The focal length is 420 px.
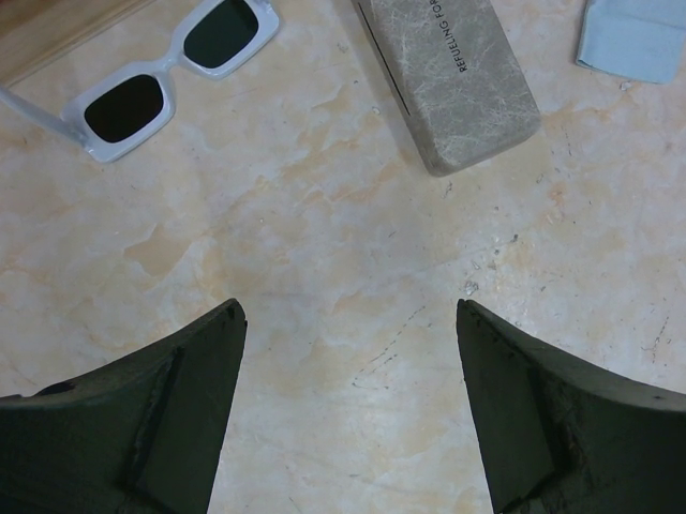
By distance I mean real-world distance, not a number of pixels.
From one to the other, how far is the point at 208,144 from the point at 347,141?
89 mm

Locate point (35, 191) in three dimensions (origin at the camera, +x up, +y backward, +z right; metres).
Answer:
(0.042, -0.263, -0.199)

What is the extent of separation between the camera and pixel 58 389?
0.076 m

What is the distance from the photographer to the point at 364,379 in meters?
0.268

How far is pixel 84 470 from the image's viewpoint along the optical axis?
0.203 ft

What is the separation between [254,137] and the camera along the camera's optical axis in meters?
0.268

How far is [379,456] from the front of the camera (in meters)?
0.267

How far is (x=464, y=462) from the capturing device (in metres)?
0.269

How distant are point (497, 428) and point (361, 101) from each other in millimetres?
220

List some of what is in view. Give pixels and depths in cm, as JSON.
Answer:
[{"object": "grey marbled case", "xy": [450, 80], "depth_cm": 23.7}, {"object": "white-framed sunglasses", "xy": [131, 107], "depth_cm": 26.0}]

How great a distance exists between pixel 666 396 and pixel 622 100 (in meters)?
0.276

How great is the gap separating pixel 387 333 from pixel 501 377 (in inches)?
6.51

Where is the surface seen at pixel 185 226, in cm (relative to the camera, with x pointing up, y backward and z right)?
(2.0, -26.6, -10.3)

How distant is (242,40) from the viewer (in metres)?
0.263

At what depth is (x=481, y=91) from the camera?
0.238m

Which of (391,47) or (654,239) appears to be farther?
(654,239)

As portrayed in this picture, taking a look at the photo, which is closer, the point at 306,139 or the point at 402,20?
the point at 402,20

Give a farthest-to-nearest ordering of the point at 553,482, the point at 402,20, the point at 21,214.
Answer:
the point at 21,214 > the point at 402,20 > the point at 553,482
